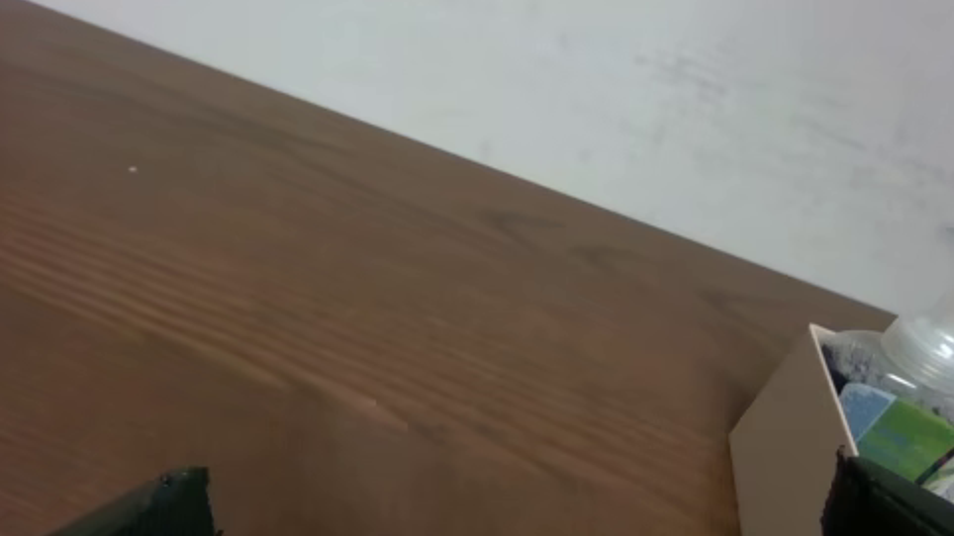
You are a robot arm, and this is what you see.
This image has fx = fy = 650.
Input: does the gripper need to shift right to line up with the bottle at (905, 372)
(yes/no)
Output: yes
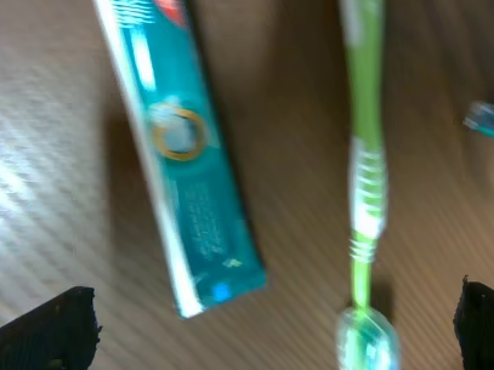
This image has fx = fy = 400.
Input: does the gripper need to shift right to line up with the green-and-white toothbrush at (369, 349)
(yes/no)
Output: yes
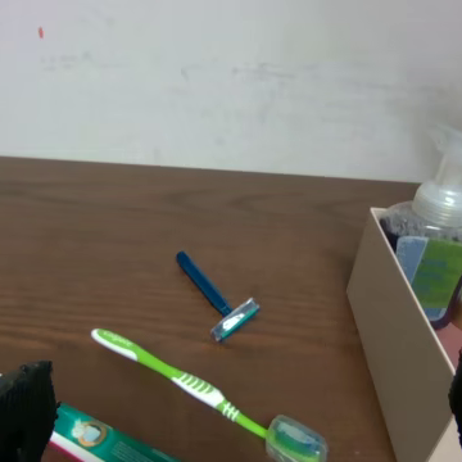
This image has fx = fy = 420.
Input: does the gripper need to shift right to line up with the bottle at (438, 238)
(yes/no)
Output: yes
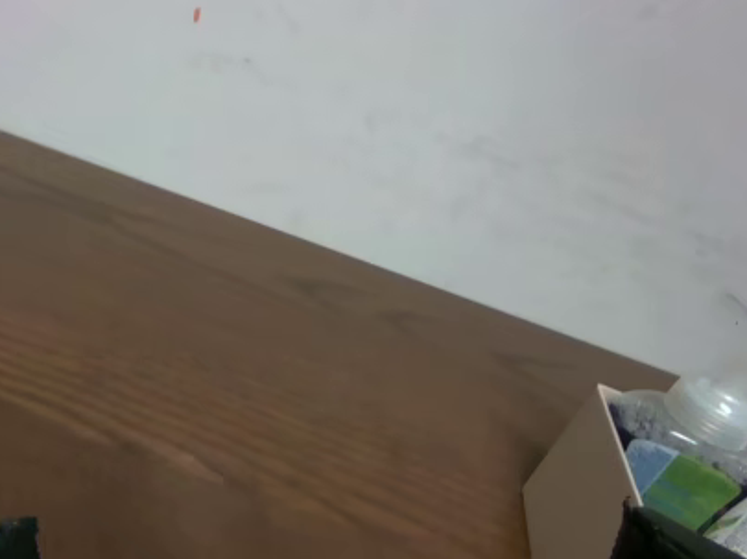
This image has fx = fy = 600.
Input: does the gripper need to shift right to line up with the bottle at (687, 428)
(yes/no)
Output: yes
